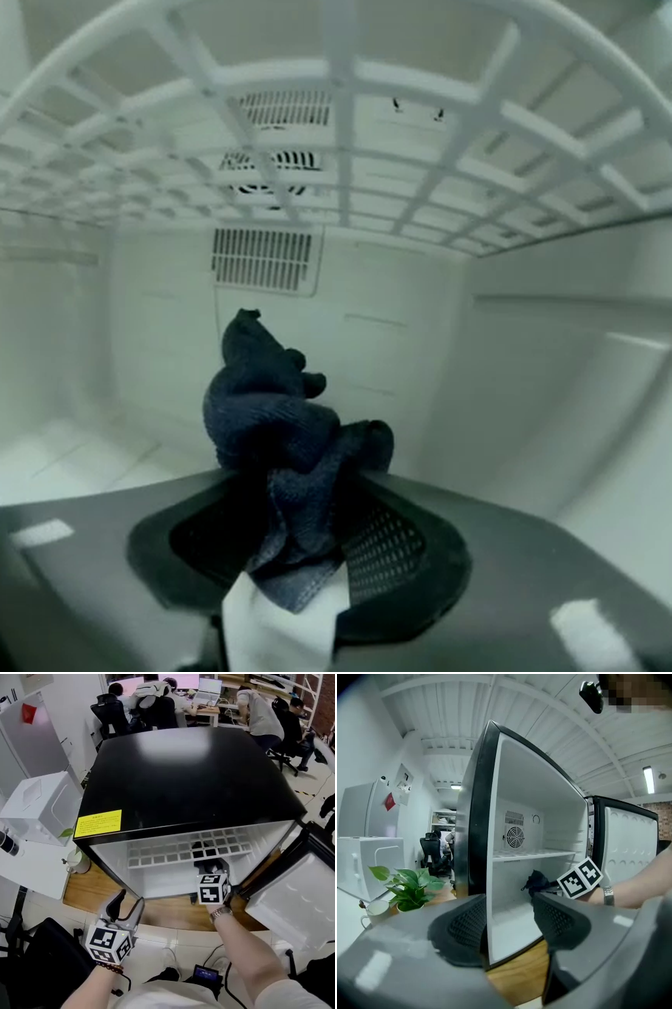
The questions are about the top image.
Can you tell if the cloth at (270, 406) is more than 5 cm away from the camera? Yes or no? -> Yes
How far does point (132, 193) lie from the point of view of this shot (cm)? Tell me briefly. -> Looking through the camera, point (132, 193) is about 10.3 cm away.
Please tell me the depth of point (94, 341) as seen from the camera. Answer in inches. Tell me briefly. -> Point (94, 341) lies at roughly 6.8 in from the camera.
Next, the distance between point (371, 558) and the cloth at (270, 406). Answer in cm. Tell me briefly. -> The 3D distance between point (371, 558) and the cloth at (270, 406) comes to 7.0 cm.
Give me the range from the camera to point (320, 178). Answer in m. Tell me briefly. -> The camera is separated from point (320, 178) by 0.099 m.
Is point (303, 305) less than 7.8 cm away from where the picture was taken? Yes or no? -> No
